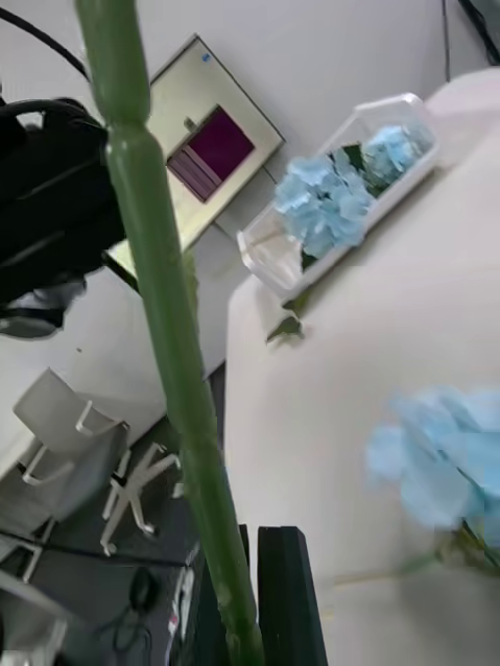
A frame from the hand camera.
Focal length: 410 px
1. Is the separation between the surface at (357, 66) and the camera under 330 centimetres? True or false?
True
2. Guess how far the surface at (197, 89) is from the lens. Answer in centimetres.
197.1 centimetres
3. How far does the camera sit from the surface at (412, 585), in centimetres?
28.5 centimetres
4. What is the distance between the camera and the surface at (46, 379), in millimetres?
2320 millimetres
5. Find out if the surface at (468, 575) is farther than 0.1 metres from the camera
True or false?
True
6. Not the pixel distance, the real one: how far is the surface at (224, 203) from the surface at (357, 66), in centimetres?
96.0 centimetres
